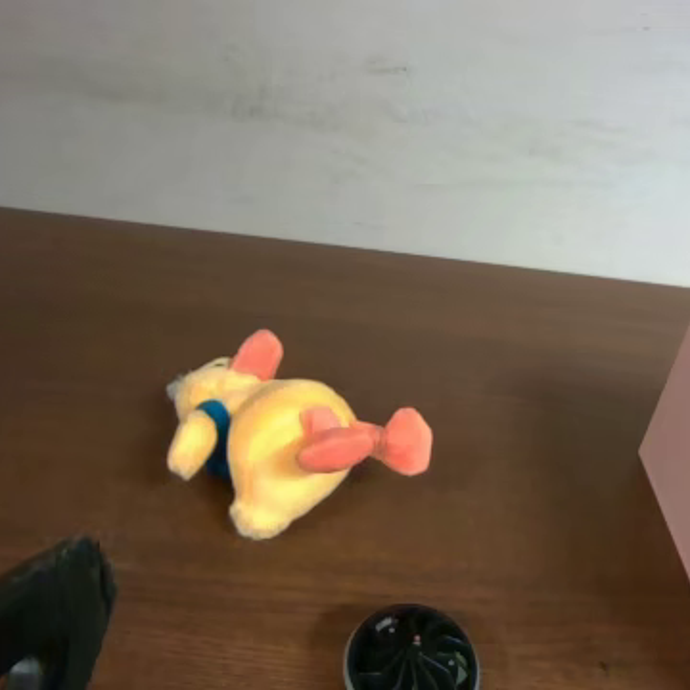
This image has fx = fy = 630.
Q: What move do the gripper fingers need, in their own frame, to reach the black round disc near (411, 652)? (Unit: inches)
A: 0.1 to the right, 5.5 down, 3.6 forward
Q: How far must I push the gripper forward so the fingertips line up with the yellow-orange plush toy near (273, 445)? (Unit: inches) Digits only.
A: 6.8
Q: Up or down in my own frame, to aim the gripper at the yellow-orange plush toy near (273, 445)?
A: down
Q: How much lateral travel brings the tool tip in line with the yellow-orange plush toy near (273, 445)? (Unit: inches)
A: 2.4 to the left
